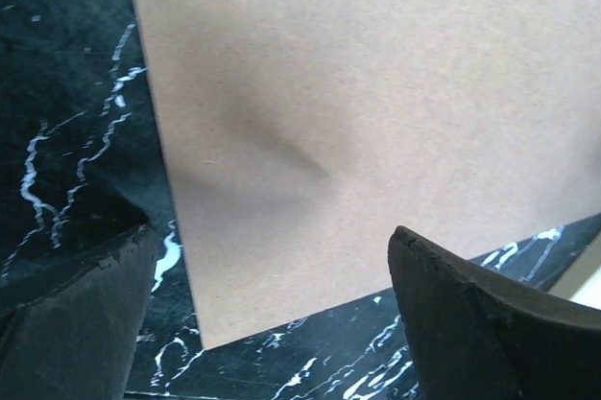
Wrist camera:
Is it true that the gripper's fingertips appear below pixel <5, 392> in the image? no
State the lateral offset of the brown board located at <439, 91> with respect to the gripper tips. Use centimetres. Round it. right 7cm
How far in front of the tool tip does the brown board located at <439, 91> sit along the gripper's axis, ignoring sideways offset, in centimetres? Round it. 5cm
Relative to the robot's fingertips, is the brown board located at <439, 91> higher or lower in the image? higher
